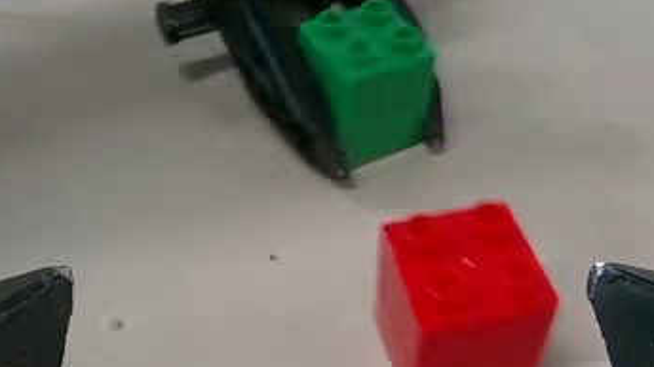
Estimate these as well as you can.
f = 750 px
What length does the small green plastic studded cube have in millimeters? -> 46
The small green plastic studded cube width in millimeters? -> 32
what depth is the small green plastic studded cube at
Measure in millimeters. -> 215
